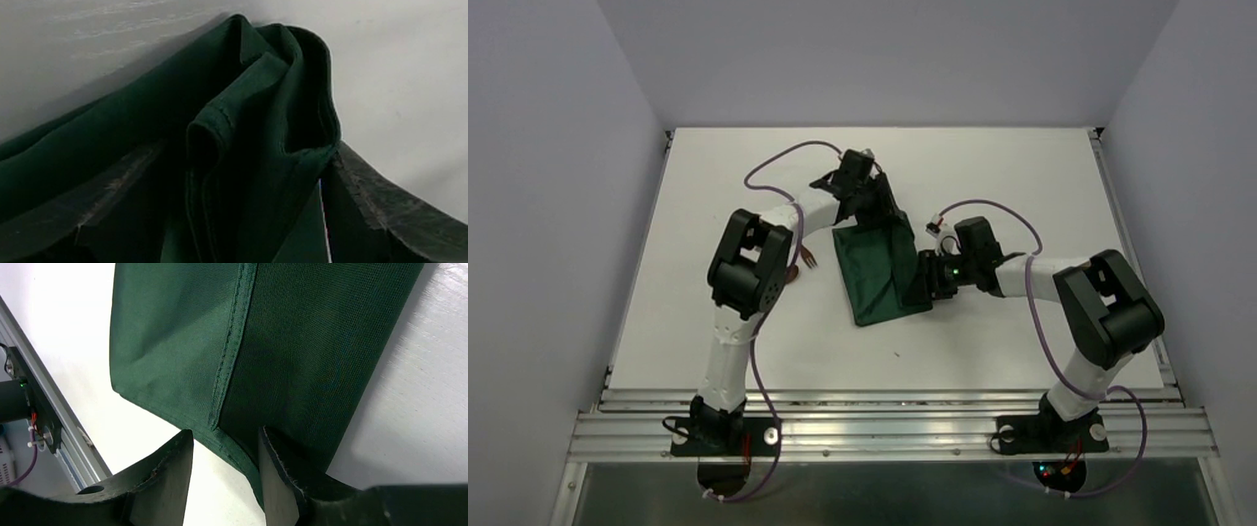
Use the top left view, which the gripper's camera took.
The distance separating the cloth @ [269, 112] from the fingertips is 1.5 cm.
